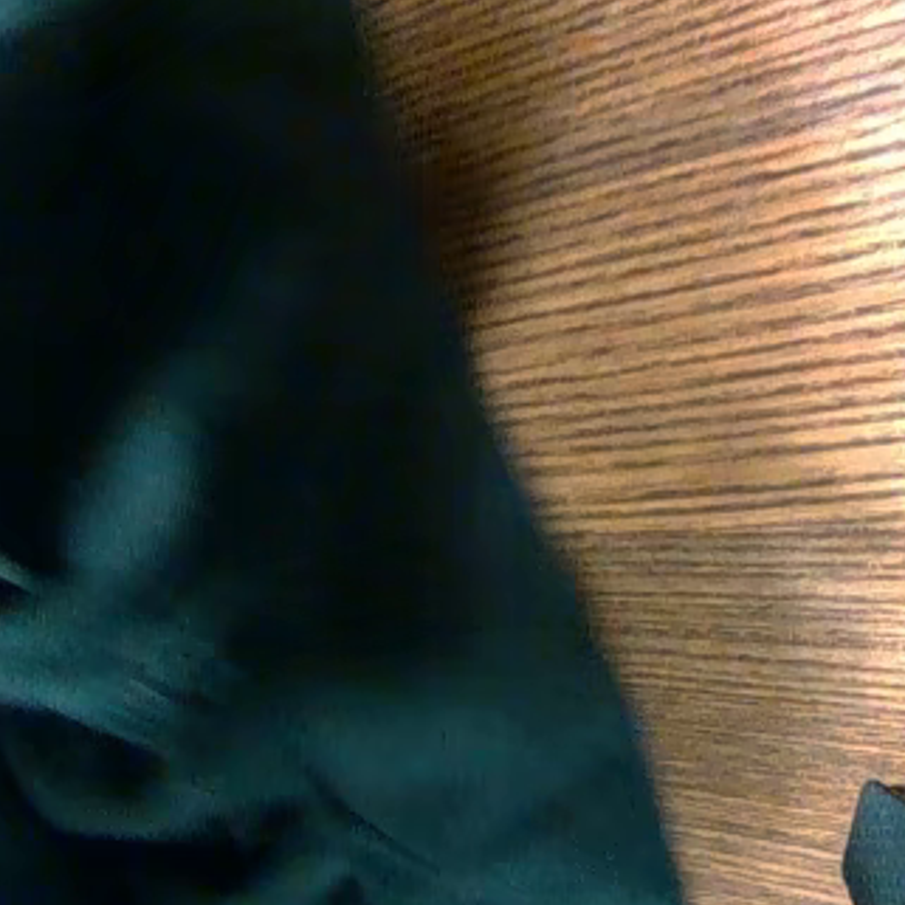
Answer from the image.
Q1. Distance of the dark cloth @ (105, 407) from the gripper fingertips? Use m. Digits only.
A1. 0.084

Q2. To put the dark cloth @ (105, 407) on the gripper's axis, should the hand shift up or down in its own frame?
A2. up

